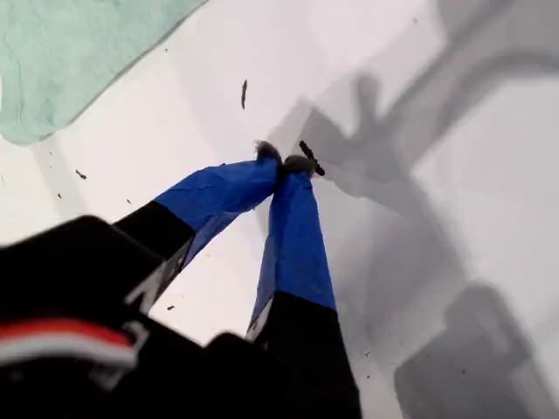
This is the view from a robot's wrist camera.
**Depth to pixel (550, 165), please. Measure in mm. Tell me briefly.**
115 mm, roughly.

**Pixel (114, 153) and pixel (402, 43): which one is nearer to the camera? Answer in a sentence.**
The nearer one is pixel (402, 43).

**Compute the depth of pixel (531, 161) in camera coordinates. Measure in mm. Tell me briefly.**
Roughly 117 mm from the viewpoint.

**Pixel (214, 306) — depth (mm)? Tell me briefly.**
Depth: 230 mm.

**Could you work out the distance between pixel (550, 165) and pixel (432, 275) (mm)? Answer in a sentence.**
It's about 49 mm.

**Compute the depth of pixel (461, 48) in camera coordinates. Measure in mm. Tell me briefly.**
120 mm.

